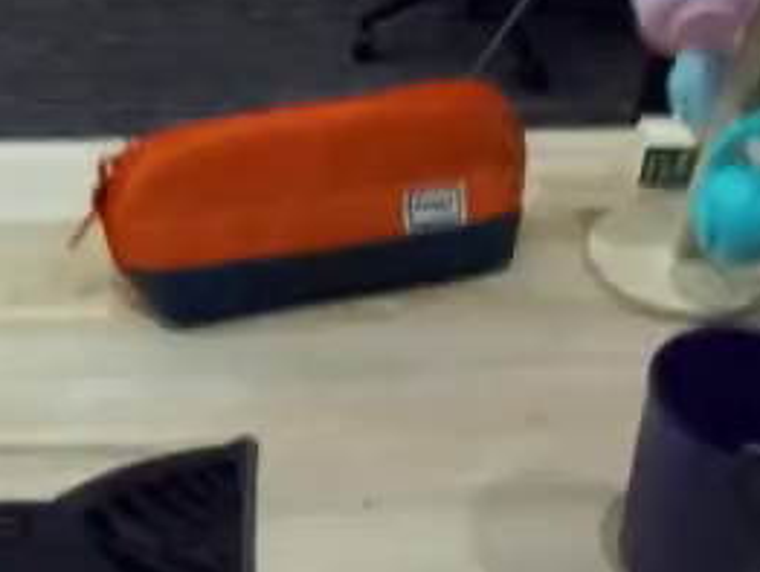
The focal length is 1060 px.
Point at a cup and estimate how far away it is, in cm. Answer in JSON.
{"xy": [744, 390], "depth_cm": 42.4}
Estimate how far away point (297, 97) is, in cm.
258.9
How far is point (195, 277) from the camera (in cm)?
55.8
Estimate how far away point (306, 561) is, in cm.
46.5
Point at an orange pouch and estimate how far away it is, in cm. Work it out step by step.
Position in the image: (291, 204)
Edges: (109, 237), (524, 166)
Apparent size = sqrt((524 - 109)**2 + (237 - 166)**2) = 421 px
Real size ~ 23.1 cm
Distance from the camera = focal length * real size / apparent size = 1060 * 23.1 / 421 = 58.2 cm
